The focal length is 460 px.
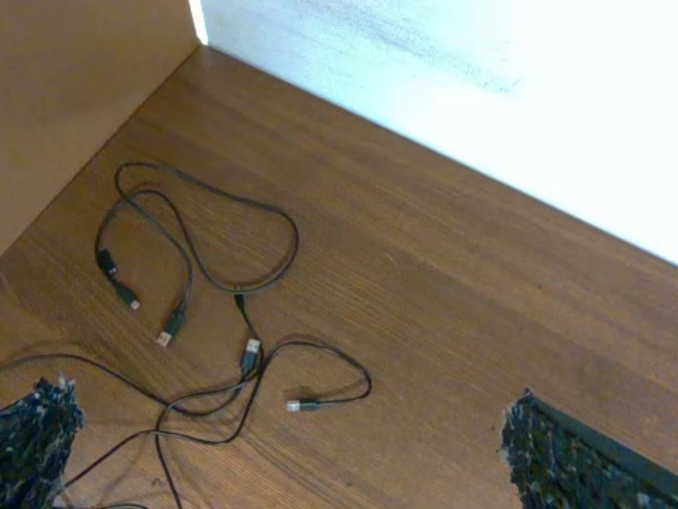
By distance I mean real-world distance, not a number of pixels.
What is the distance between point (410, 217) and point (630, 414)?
301 mm

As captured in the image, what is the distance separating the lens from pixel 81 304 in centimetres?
47.3

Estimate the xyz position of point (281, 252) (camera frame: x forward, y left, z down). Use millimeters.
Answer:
(520, 66, -2)

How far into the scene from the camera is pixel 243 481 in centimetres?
42.2

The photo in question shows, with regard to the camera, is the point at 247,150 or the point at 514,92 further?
the point at 247,150

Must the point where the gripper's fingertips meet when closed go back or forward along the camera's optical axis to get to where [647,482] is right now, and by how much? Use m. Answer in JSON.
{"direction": "back", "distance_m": 0.027}

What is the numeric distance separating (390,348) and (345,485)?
0.14 m

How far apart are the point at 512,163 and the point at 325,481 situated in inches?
16.06

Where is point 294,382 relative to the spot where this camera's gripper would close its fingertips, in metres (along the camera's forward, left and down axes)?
(0.368, 0.036, 0.096)

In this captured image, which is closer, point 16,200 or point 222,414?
point 222,414

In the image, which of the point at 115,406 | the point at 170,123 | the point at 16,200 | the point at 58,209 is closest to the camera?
the point at 115,406

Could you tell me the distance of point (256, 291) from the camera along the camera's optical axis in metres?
0.50

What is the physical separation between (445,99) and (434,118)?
0.03 meters

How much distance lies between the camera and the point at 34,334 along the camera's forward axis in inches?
17.91

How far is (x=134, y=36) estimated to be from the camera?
52.7cm

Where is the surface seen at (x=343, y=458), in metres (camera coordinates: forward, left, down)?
(0.439, -0.004, 0.195)

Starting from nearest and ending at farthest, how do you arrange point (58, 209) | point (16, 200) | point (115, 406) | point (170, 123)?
point (115, 406) → point (16, 200) → point (58, 209) → point (170, 123)

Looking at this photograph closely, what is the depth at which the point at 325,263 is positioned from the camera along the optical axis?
0.52 m

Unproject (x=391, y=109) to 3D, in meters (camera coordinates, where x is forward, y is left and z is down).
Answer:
(0.583, -0.065, -0.182)

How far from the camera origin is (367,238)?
538mm

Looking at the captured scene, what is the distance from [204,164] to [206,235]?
0.10 metres

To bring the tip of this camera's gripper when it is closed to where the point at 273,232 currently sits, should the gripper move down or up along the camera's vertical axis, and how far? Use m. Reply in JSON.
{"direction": "up", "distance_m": 0.059}

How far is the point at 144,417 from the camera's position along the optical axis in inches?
17.10

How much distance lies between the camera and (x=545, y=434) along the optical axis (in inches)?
3.55

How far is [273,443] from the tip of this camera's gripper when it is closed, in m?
0.38

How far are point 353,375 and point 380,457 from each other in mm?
80

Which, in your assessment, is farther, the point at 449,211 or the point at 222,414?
the point at 449,211
